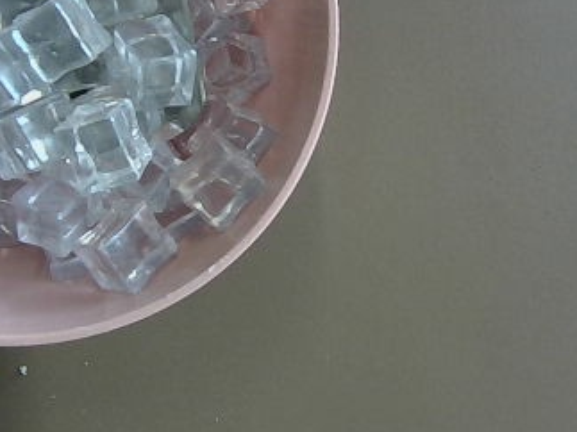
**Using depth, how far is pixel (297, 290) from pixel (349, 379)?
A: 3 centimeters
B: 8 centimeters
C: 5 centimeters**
C

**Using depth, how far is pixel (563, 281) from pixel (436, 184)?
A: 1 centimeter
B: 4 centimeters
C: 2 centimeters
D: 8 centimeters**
D

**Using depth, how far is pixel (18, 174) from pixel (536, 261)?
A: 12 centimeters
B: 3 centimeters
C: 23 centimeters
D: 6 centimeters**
C

